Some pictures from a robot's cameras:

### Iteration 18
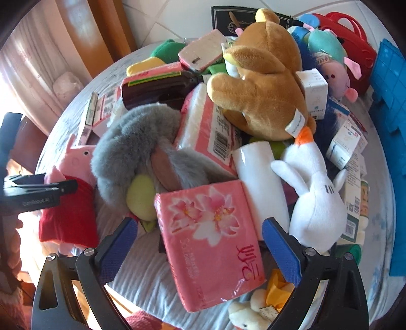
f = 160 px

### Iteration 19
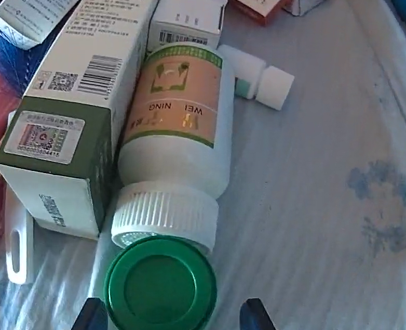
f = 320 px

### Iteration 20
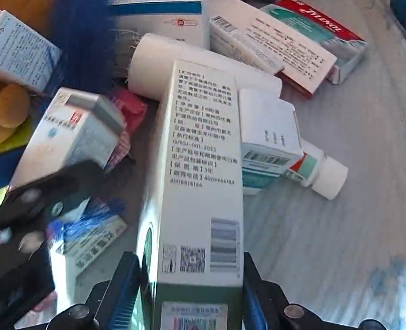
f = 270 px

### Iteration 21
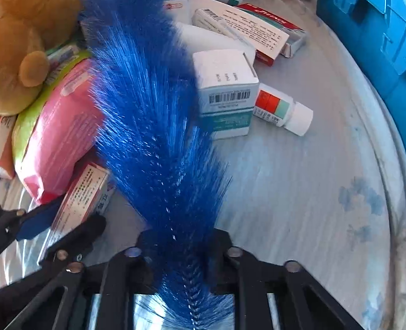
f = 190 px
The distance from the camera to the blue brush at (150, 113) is 0.08m.
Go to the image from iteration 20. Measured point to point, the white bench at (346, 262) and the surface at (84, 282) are 0.17m apart.
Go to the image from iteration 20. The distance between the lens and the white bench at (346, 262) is 0.15m.
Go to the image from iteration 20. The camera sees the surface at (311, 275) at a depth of 0.15m.
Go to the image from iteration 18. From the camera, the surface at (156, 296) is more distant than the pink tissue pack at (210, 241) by 0.03m.
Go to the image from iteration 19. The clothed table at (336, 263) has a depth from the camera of 0.15m.
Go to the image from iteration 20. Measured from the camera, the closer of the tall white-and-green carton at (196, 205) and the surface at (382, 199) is the tall white-and-green carton at (196, 205).
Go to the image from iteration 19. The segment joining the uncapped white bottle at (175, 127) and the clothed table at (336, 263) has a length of 0.11m.
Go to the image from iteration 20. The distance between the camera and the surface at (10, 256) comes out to 0.06m.
